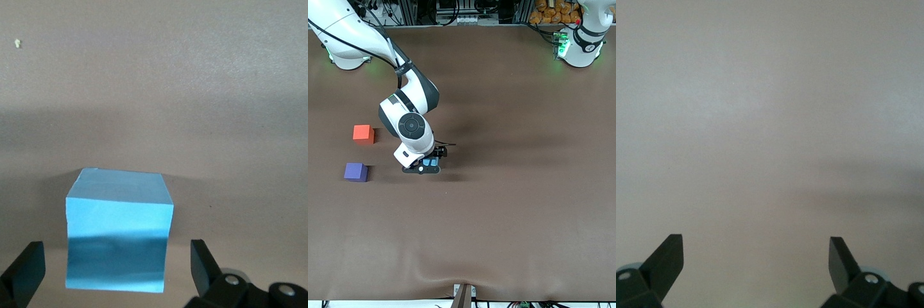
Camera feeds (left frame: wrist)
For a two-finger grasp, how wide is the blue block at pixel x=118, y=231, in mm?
roughly 56 millimeters
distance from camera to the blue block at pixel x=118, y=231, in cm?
roughly 13.6 centimeters
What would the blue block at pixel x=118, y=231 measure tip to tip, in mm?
roughly 80 millimeters
